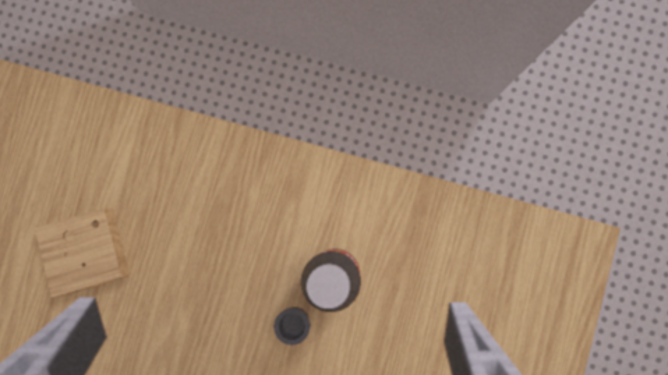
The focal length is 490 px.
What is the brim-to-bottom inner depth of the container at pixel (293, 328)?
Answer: 0.017 meters
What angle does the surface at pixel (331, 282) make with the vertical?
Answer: 90 deg
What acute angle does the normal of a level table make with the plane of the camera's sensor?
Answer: 84 deg
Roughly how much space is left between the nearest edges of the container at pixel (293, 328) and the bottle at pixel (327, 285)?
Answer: 0.020 meters
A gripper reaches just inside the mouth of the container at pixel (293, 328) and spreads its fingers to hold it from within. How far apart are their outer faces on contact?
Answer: 0.024 meters
